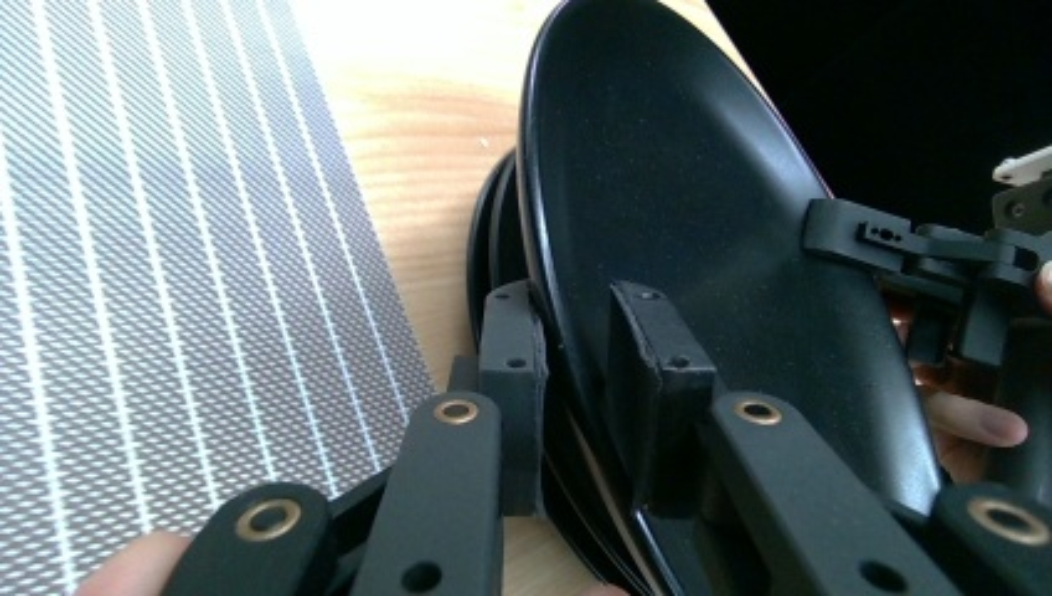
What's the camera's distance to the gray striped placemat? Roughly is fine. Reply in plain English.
About 0.14 m.
